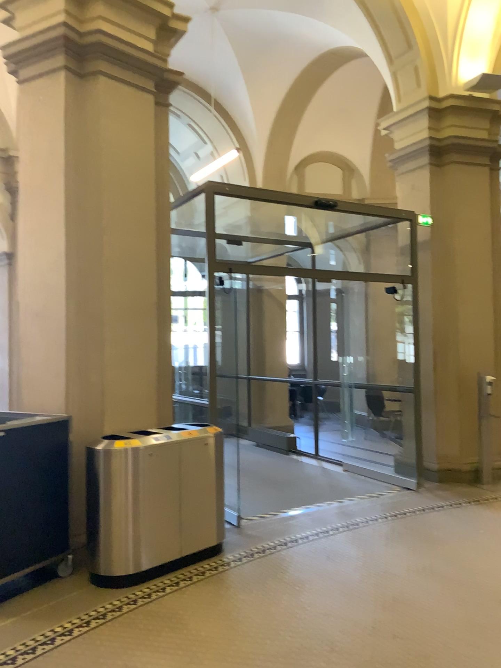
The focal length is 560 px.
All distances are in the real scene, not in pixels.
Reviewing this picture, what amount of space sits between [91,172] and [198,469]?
2.56 meters

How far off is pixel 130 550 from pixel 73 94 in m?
3.62

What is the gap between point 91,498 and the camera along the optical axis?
445 cm

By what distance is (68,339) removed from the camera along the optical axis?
4.45 metres

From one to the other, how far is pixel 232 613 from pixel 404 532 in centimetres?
210

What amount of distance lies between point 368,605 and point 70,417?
256cm

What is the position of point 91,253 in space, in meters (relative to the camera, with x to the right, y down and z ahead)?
(-1.28, -0.60, 4.50)

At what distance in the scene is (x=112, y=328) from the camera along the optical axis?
463 centimetres

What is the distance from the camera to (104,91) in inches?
186

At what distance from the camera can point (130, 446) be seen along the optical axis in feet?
13.1

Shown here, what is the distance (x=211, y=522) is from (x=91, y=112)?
11.6ft

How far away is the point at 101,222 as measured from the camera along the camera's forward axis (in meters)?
4.57

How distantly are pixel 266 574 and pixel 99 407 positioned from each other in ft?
5.97

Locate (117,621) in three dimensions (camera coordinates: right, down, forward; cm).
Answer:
(-81, 180, 341)

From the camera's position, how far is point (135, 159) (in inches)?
191

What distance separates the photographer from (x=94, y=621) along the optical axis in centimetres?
342

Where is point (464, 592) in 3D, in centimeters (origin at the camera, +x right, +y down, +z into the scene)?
(144, 178, 374)

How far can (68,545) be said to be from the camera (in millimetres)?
4227
